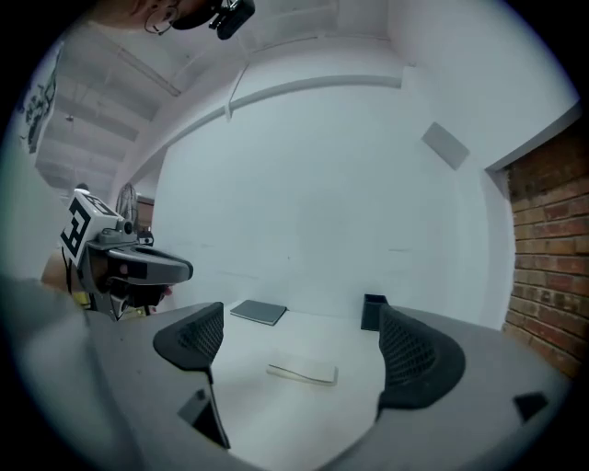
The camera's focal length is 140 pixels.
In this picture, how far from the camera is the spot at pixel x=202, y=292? Roughly 33.5 inches.
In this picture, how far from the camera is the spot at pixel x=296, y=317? Roughly 23.0 inches.
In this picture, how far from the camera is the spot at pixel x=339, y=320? Roughly 22.0 inches.
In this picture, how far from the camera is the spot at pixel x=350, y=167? Roughly 25.0 inches.
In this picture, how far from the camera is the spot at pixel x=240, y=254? Roughly 30.3 inches.
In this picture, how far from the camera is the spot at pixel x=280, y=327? Roughly 20.0 inches.
